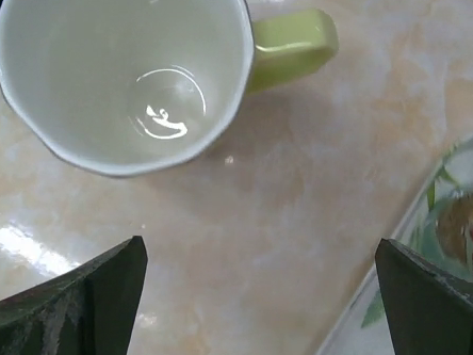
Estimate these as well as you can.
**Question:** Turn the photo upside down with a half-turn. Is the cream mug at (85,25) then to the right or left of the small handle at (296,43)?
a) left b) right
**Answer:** b

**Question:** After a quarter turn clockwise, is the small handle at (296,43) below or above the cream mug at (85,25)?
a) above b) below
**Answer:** b

